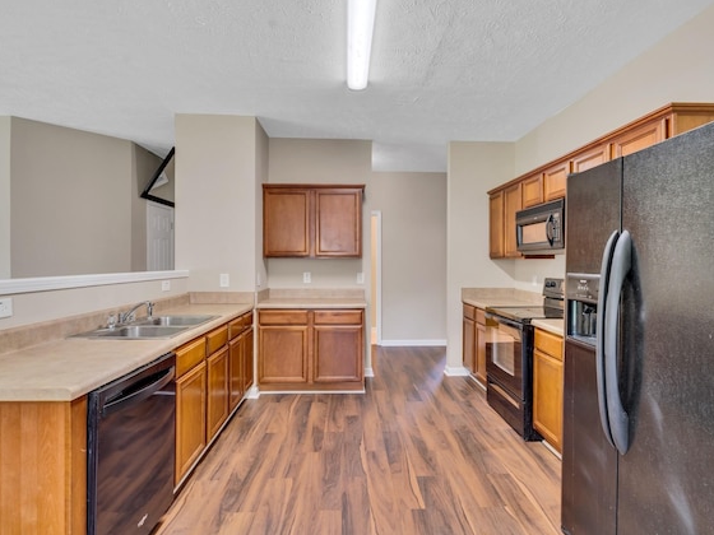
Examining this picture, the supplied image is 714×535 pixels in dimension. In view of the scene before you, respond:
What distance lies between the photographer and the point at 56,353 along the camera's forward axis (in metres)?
1.73

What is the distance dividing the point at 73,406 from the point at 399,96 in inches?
119

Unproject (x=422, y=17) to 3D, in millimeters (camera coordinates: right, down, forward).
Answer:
(388, -1473, 2148)

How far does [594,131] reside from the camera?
2.97m

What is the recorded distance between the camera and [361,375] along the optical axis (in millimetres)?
3695

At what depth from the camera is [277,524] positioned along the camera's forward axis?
1.90 meters

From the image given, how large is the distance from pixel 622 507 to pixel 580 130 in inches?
116

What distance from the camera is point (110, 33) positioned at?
7.68 ft

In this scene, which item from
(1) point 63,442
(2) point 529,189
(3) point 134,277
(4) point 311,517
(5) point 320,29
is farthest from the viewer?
(2) point 529,189

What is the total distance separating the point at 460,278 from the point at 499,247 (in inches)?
22.9

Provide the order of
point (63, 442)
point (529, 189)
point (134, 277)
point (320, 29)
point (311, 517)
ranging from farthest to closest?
point (529, 189) > point (134, 277) > point (320, 29) > point (311, 517) > point (63, 442)

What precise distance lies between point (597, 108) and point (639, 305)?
2.45 meters

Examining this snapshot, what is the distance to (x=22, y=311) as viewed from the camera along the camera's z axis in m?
1.83

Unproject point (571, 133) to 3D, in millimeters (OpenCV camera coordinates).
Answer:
(1944, -1216, 3283)

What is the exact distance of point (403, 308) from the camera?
578cm

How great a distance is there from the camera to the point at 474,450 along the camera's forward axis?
2.61 metres

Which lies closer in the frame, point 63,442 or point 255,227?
point 63,442

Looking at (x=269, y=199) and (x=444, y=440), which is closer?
(x=444, y=440)

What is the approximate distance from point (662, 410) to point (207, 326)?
2.34 meters

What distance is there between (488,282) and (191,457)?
3.44 m

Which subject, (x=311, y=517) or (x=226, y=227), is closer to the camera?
(x=311, y=517)

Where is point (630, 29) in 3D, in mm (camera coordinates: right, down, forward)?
(1666, -1448, 2205)

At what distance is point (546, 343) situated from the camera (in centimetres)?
254
